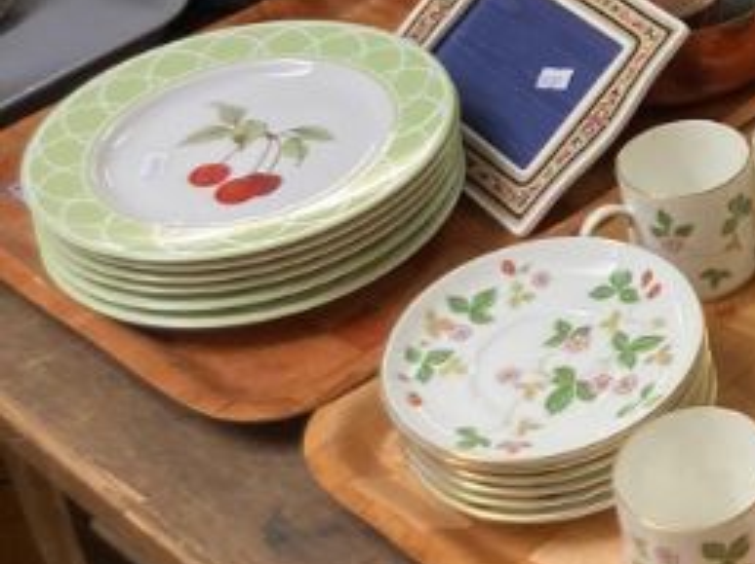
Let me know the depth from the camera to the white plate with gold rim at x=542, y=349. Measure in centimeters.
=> 135.5 centimeters
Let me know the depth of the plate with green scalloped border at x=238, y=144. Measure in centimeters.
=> 147.8 centimeters
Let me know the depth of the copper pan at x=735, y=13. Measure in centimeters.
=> 160.3 centimeters
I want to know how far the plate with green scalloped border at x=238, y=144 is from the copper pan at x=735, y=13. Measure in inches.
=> 12.6 inches
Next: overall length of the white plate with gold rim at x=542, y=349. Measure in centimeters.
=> 16.8 centimeters
